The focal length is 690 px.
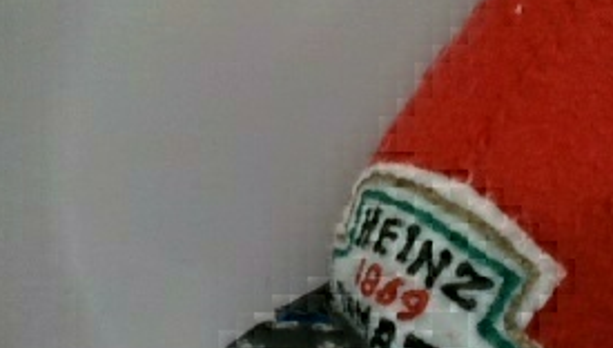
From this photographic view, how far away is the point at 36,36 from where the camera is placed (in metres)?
0.16

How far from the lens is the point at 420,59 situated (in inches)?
6.53

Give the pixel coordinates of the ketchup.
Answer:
[611,143]

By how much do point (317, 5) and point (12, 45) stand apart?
0.07 metres

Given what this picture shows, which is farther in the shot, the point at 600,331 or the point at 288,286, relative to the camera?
the point at 288,286

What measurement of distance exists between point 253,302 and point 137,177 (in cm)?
4.1

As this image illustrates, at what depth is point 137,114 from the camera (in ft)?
0.53

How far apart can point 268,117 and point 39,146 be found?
0.05m

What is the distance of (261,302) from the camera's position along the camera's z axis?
0.553 feet

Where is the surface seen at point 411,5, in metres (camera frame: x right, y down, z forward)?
(0.025, -0.040, 0.164)

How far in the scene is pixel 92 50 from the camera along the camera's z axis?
16.0cm

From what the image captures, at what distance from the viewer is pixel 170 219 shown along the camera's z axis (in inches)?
6.51

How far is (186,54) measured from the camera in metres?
0.16

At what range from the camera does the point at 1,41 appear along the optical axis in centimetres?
15.4

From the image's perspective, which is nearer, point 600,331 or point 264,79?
point 600,331

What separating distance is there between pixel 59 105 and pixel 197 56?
0.109ft

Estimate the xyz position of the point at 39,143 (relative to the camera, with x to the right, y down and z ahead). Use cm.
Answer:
(-6.1, -0.7, 16.0)
